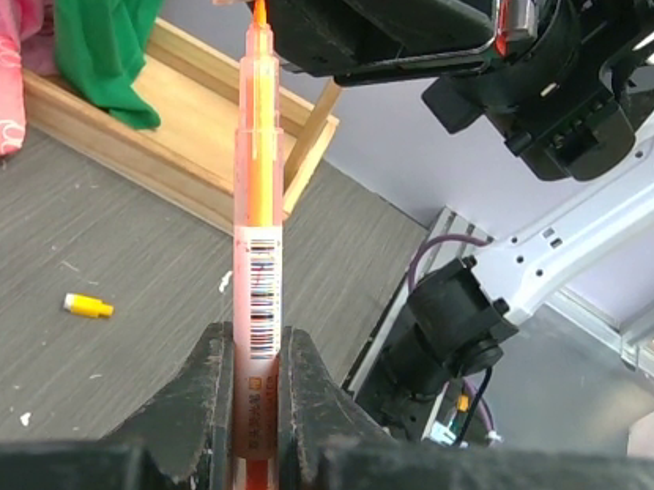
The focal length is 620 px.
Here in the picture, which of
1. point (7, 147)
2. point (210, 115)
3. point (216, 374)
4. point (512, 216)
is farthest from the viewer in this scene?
point (512, 216)

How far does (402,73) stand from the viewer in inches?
7.39

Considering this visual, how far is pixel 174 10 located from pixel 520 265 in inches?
24.09

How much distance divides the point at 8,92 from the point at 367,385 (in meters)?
0.449

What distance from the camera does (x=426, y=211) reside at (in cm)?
89.1

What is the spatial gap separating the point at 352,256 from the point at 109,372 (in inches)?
12.86

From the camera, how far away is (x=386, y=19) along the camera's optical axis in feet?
0.503

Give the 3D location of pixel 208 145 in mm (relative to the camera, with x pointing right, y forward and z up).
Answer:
(-141, 729, 118)

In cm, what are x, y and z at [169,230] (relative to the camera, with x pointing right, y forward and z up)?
(-16.2, 62.1, 1.5)

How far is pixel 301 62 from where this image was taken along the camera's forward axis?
7.14 inches

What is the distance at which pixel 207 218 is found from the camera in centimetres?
64.8

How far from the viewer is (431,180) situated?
865mm

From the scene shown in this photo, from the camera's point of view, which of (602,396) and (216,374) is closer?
(216,374)

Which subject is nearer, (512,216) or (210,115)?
(210,115)

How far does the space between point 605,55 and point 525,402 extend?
49.3 centimetres

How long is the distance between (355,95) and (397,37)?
2.250ft

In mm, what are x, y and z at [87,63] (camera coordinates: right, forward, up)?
(-244, 613, 185)

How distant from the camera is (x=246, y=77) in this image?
11.8 cm

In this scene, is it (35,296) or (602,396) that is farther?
(602,396)

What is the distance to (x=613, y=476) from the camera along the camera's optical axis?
3.5 cm

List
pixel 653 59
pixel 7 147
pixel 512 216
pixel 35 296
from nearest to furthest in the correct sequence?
pixel 653 59
pixel 35 296
pixel 7 147
pixel 512 216

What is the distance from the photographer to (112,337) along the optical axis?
51.1 centimetres
